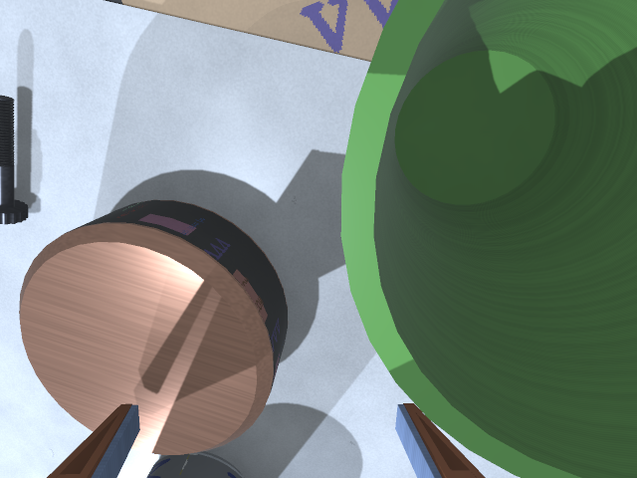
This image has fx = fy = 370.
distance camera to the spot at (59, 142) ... 12.1 cm
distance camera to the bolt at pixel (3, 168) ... 11.6 cm
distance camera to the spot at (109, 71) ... 11.2 cm
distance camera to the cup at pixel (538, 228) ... 9.2 cm
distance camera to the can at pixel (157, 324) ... 10.1 cm
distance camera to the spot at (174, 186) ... 12.4 cm
